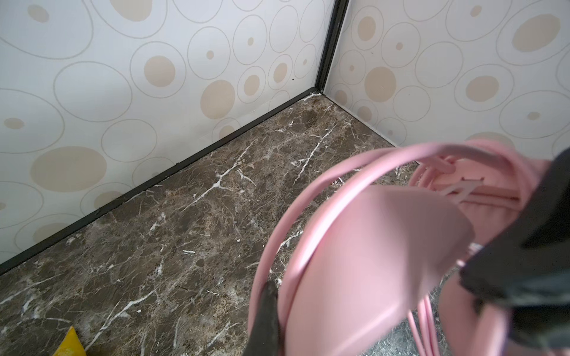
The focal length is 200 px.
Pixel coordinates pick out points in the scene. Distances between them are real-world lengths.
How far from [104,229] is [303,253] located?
540 mm

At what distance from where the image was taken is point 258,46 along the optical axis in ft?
1.679

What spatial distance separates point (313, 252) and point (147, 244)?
47.3 centimetres

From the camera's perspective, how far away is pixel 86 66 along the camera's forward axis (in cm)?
31.6

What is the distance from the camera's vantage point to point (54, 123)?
1.087 ft

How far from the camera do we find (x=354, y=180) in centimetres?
7.4

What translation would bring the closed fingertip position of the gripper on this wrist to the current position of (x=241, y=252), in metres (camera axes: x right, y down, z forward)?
(-0.087, 0.100, 0.339)

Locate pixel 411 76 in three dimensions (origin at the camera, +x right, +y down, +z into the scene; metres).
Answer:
(0.370, -0.272, 0.572)

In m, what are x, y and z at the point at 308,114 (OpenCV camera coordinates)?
(0.087, -0.200, 0.680)

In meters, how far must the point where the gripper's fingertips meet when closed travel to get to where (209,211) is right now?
0.417

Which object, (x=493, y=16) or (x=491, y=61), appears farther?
(x=491, y=61)

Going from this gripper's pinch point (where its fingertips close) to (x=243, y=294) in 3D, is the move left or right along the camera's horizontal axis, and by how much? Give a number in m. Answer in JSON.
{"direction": "left", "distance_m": 0.075}

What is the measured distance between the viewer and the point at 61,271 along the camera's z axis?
38.4 cm

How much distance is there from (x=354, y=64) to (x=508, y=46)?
357mm

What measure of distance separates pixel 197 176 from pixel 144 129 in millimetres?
151

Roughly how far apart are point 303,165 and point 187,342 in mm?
436

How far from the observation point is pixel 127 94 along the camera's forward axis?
380 millimetres

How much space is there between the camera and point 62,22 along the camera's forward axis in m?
0.272

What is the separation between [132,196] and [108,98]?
215 millimetres

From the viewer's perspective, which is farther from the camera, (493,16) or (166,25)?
(493,16)

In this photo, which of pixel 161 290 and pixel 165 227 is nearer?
pixel 161 290

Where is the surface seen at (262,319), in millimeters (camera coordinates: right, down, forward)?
(-7, 47, 71)

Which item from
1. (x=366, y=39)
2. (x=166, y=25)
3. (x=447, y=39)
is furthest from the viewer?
(x=366, y=39)

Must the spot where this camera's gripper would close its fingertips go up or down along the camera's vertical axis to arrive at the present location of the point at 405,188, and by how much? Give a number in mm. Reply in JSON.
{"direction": "up", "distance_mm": 47}

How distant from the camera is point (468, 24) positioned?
0.440 m

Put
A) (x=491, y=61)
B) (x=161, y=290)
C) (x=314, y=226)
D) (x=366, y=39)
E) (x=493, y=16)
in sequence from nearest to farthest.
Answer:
(x=314, y=226), (x=161, y=290), (x=493, y=16), (x=491, y=61), (x=366, y=39)

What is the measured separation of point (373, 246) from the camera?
0.206 ft
